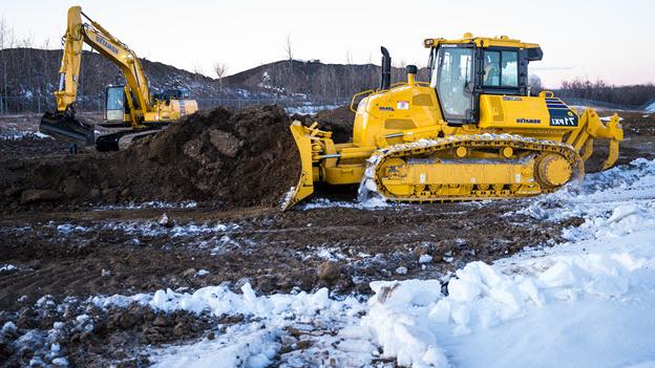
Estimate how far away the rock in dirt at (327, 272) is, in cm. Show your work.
Opposite edges: (317, 271), (341, 271)
Physical size ≈ 21.5 cm
Size in pixels = 341 − 317 = 24 px
Focal length ≈ 550 px
Depth = focal length × physical size / size in pixels = 550 × 21.5 / 24 = 492.7 cm
